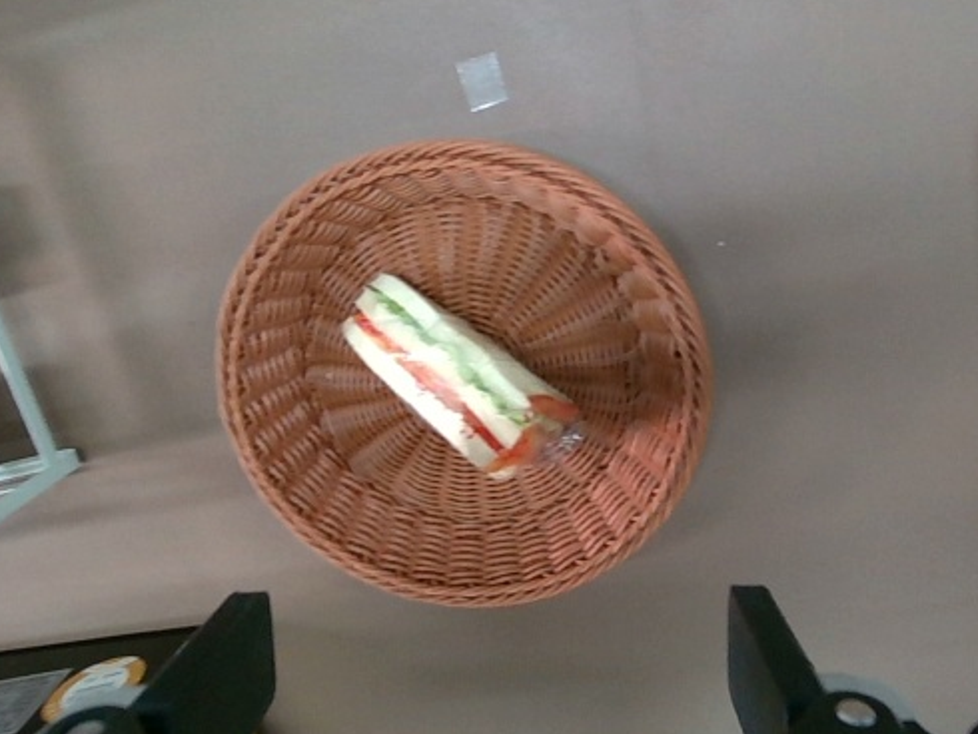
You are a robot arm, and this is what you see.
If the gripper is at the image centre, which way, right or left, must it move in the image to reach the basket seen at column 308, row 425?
Left

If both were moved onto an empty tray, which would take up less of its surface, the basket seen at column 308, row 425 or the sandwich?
The sandwich

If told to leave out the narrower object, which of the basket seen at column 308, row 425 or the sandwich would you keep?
The basket

